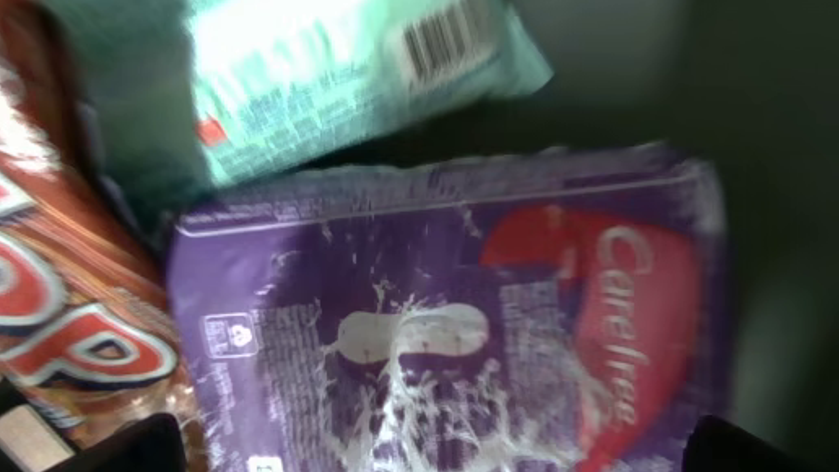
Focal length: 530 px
In the camera image, is the teal packet @ [257, 64] up or down from the purple liner pack @ [452, 316]?
Options: down | up
Answer: up
Find the purple liner pack @ [452, 316] in the image. Is the teal packet @ [257, 64] to the right or left of it?
Options: right | left
Answer: left
